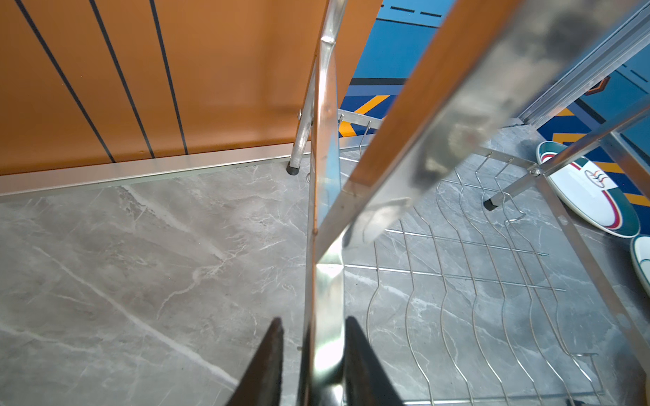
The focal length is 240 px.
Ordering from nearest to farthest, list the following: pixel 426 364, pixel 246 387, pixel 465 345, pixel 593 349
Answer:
pixel 246 387 < pixel 426 364 < pixel 465 345 < pixel 593 349

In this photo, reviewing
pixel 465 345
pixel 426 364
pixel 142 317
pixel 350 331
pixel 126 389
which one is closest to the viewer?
pixel 350 331

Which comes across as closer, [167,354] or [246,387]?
[246,387]

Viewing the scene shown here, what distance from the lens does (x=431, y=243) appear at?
307mm

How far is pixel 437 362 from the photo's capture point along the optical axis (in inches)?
9.36

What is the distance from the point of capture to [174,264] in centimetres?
20.4

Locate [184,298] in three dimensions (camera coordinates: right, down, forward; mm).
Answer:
(-118, 75, 195)

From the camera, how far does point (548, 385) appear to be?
263 millimetres

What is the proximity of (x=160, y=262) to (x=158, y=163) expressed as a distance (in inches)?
4.67

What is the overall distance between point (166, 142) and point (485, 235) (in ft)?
1.409

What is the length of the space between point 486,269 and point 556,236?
18.3 cm

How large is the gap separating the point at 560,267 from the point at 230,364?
45.3 centimetres

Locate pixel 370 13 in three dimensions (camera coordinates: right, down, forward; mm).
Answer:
(46, -181, 238)

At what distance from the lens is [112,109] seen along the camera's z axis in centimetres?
20.8

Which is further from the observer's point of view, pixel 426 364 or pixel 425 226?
pixel 425 226

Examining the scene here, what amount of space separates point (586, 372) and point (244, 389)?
409 millimetres

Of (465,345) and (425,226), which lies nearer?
(465,345)

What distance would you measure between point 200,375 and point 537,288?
400 millimetres

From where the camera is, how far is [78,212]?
0.653 ft

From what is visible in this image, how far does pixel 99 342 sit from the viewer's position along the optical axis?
166mm

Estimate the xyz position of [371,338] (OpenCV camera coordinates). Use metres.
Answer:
(0.043, 0.119, 0.229)

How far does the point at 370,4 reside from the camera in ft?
0.755

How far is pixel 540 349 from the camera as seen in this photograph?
283 millimetres
